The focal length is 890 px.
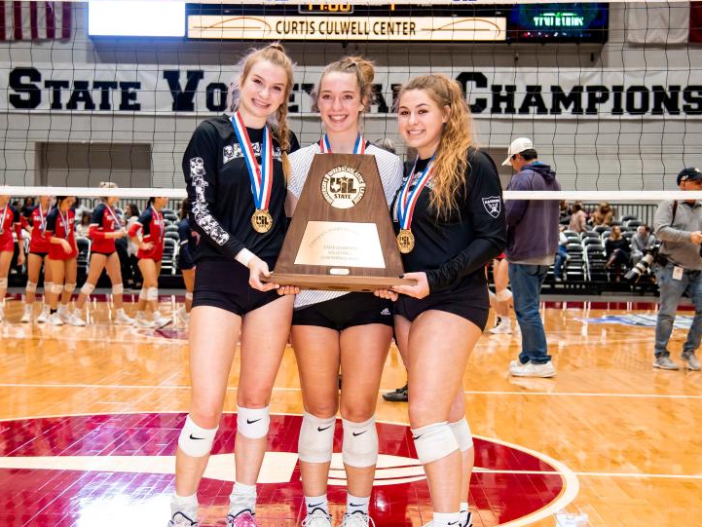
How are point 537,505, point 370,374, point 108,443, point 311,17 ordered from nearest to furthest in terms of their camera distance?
point 370,374 < point 537,505 < point 108,443 < point 311,17

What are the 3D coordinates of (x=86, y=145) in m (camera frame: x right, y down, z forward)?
(-5.65, -2.51, 18.89)

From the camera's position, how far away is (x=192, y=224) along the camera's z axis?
3057 millimetres

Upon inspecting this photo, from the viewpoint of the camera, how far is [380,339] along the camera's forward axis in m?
2.98

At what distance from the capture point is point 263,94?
3.01 m

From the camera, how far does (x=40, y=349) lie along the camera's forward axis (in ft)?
27.3

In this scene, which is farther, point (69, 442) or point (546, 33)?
point (546, 33)

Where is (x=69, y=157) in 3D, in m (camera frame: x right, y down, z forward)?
(-6.12, -2.31, 19.27)

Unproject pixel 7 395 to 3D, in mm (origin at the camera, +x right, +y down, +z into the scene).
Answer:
(-2318, 886, 5939)

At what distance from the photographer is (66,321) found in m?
10.4

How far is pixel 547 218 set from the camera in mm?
6775

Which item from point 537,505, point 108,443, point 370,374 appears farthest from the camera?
point 108,443

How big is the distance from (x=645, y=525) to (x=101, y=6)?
52.6ft

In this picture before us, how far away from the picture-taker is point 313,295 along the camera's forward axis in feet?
9.71

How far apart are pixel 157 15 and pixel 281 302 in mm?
15319

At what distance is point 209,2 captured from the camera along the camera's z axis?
5.30 metres

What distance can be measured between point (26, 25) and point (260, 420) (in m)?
16.4

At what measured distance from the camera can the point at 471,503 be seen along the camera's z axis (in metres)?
3.65

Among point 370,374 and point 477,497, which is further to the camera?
point 477,497

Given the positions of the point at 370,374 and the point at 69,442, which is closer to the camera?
the point at 370,374

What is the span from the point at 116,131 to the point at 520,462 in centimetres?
1527

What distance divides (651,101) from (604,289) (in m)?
4.15

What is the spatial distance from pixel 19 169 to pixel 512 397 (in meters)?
14.4
